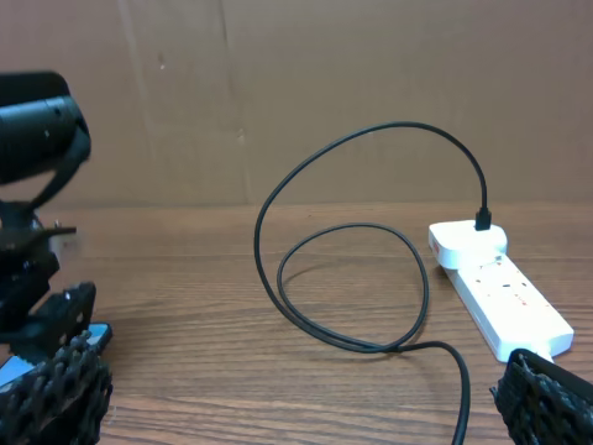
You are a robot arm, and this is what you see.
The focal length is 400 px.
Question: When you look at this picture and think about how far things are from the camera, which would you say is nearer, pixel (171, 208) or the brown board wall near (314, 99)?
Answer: the brown board wall near (314, 99)

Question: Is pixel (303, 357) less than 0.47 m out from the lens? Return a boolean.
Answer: true

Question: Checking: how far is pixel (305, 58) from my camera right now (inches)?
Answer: 21.5 in

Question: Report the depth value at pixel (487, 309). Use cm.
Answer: 34.5 cm

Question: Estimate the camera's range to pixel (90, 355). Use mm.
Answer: 87 mm

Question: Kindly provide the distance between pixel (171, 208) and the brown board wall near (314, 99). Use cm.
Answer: 29.3 cm

